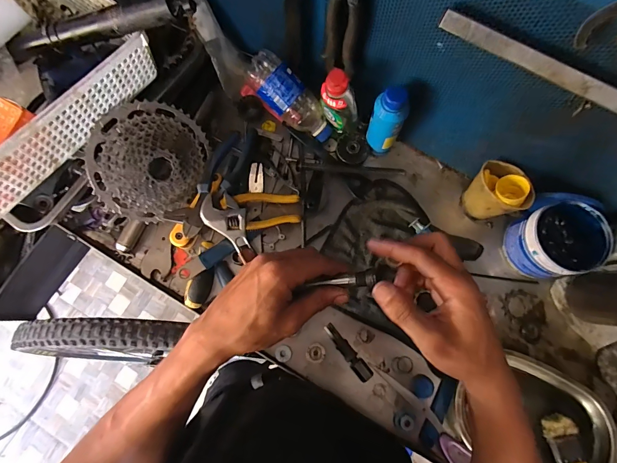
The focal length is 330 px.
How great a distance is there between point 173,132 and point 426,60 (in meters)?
0.361

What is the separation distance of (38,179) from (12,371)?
1283 mm

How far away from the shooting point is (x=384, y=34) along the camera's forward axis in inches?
16.70

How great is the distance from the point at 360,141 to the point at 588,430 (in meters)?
0.540

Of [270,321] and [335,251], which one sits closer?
[270,321]

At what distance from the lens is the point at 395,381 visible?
487 millimetres

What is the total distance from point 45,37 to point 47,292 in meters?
0.572

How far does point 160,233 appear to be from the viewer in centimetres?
54.8

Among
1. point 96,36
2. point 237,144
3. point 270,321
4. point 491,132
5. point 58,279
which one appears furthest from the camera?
point 58,279

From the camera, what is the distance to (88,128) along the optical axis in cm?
44.1

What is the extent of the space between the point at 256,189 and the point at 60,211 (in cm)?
27.9

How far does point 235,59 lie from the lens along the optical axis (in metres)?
0.580

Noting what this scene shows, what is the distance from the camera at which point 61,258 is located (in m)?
0.754

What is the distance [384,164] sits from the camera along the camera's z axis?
0.586 metres

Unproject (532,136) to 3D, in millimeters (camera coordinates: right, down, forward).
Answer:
(302, -128, 451)

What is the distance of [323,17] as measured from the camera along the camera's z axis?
445 millimetres

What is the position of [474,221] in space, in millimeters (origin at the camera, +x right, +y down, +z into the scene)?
(278, -17, 560)

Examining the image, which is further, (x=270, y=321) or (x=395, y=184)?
(x=395, y=184)

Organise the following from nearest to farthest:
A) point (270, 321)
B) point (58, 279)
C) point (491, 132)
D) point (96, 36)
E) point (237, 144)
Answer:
1. point (270, 321)
2. point (96, 36)
3. point (491, 132)
4. point (237, 144)
5. point (58, 279)

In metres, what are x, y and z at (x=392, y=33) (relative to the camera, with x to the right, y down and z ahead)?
(0.105, -0.246, 0.417)

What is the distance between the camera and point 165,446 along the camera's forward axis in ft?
1.047

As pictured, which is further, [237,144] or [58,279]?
[58,279]

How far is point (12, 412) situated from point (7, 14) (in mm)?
1462
